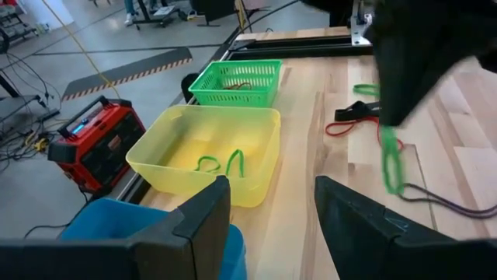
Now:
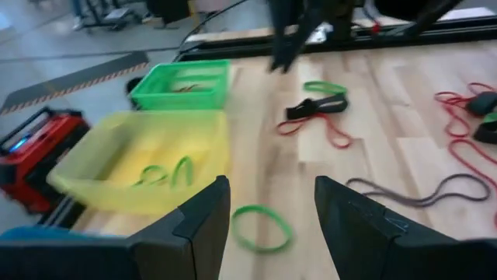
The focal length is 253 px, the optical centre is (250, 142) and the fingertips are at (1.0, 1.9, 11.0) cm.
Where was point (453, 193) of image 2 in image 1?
out of view
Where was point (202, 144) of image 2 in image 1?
[254, 139]
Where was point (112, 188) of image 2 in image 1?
[172, 174]
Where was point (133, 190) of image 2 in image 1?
[191, 177]
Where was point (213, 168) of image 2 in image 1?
[268, 163]
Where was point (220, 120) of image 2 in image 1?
[272, 118]
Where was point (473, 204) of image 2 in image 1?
out of view
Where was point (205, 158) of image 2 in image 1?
[257, 153]
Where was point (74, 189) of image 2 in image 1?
[141, 172]
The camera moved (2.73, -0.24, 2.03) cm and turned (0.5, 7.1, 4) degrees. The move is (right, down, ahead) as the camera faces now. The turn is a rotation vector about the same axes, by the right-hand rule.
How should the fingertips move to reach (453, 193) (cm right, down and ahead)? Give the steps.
Same point in image 1: out of view, so can't triangulate
Depth ≈ 26.7 cm
Right of the camera ≈ 21.7 cm
Down from the camera ≈ 5.5 cm
From the fingertips = (right, down, depth) - fingertips = (21.7, 5.5, 26.7) - (1.0, 1.9, 11.0) = (20.7, 3.6, 15.7) cm
Between the fingers? no
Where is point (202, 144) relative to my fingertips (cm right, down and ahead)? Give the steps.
Same point in image 1: (254, 139)
Lens distortion: small
Without the rotation = (254, 139) rotated by (-0.5, -7.1, -4) degrees = (222, 142)
Disparity in x = 222 - 202 = 20 px
Pixels from centre = 222 - 250 = -28 px
Depth = (focal length × move right - pixels from centre × move ahead) / disparity = (253 × 2.73 - (-28) × 2.03) / 20 = (690.69 - (-56.84)) / 20 = 747.53 / 20 = 37.4 cm
Right of the camera = (x - centre x) × depth / focal length = (202 - 250) × 37.4 / 253 = -7.1 cm
Down from the camera = (y - centre y) × depth / focal length = (144 - 142) × 37.4 / 253 = 0.3 cm
From the fingertips = (right, down, depth) - fingertips = (-7.1, 0.3, 37.4) - (1.0, 1.9, 11.0) = (-8.1, -1.6, 26.4) cm
Between the fingers? no
